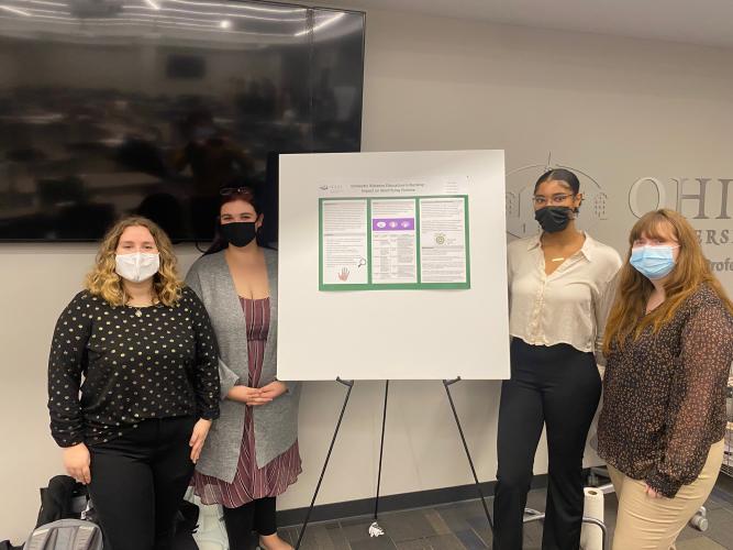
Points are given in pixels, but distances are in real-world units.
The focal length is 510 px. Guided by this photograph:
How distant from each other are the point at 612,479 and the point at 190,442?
155 centimetres

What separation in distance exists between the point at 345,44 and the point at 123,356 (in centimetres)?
154

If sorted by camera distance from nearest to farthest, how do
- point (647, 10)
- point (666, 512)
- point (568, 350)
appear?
1. point (666, 512)
2. point (568, 350)
3. point (647, 10)

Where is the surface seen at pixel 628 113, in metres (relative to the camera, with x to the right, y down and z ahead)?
(1.43, -0.88, 2.78)

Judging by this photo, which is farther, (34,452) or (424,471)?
(424,471)

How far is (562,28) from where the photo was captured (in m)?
2.59

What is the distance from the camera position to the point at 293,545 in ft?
7.85

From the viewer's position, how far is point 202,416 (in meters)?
1.82

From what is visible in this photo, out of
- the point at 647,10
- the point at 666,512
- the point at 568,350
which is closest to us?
the point at 666,512

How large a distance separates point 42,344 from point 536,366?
2.07 meters

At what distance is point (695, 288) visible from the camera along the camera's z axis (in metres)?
1.63

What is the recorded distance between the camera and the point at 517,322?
2.05m

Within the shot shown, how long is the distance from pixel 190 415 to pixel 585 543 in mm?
1845

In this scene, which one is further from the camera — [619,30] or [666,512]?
[619,30]

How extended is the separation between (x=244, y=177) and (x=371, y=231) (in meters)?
0.70

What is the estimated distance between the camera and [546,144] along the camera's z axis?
2668 millimetres

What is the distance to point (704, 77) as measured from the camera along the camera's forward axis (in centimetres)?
292

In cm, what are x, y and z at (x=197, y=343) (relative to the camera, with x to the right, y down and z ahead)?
(-60, 24, 179)

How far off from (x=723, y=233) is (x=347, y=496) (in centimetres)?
268

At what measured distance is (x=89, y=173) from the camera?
2.06 m

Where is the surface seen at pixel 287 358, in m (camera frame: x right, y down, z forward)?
(-0.29, 0.31, 1.88)

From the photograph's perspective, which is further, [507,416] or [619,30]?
[619,30]

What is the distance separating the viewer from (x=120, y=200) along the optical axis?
2115 mm
